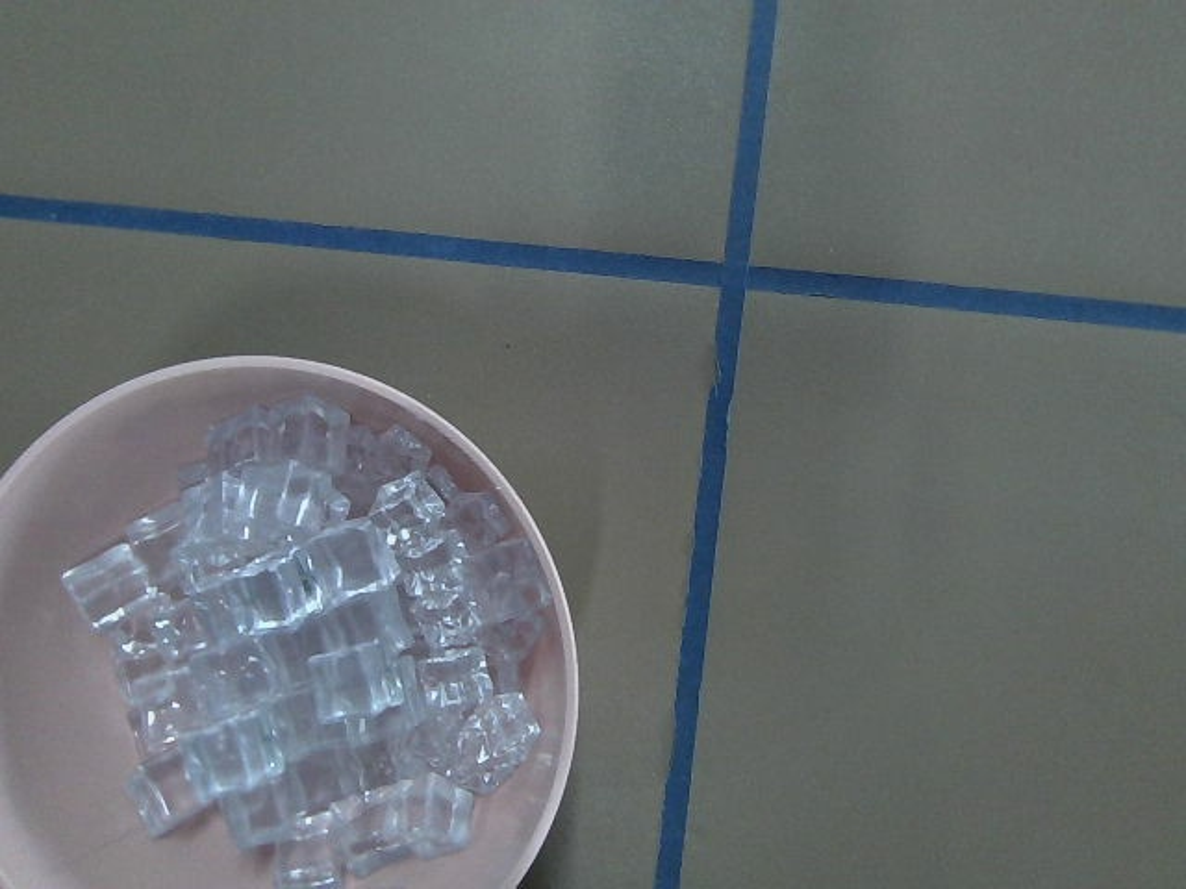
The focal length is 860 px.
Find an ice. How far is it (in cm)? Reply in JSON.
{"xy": [162, 795], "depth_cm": 31.1}
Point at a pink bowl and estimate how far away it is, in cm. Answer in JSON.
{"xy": [104, 463], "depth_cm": 28.8}
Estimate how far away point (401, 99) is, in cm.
35.9
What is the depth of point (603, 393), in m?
0.35
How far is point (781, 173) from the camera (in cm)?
35.0
